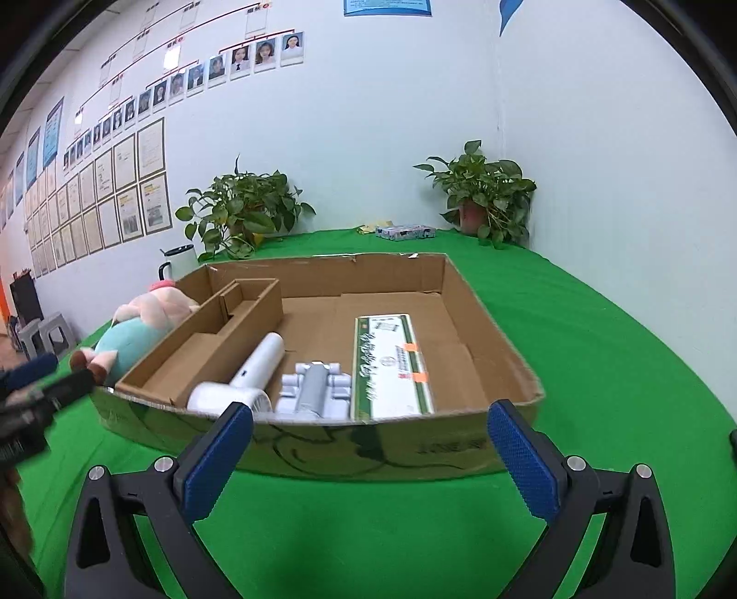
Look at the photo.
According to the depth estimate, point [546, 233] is 74.4 centimetres from the camera.
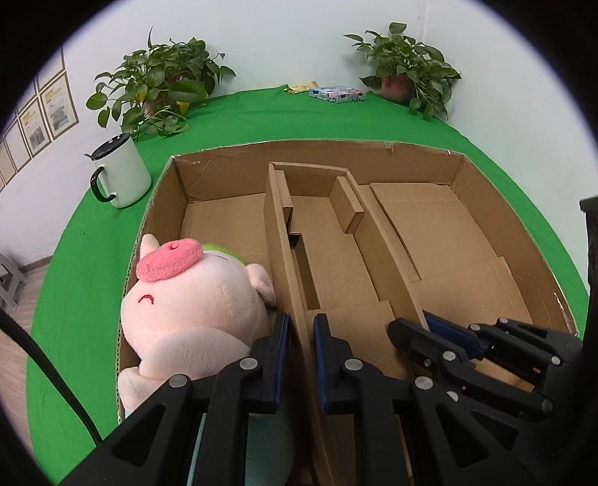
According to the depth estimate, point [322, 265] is 18.5 centimetres from the camera.
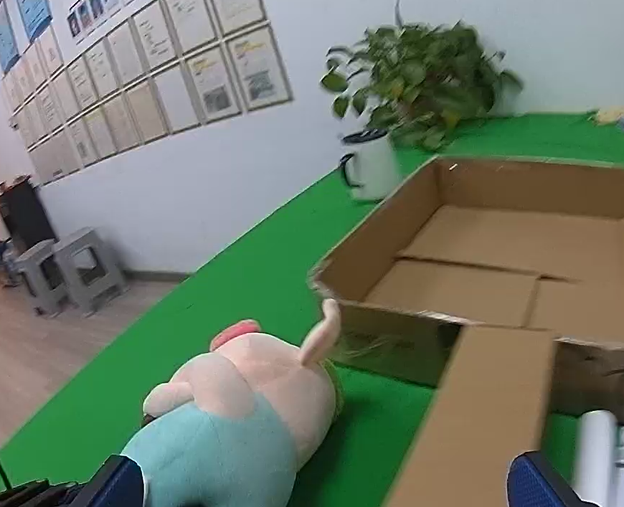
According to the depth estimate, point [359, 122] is 152.9 centimetres from the camera.
